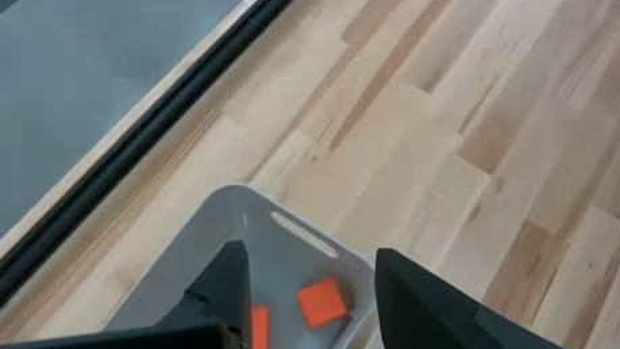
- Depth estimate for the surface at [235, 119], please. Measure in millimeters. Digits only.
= 429
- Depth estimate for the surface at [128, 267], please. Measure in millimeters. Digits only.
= 366
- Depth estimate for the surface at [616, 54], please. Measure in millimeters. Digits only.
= 483
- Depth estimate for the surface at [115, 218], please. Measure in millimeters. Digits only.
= 383
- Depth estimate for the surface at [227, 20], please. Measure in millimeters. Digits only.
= 474
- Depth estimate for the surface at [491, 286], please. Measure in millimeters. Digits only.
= 371
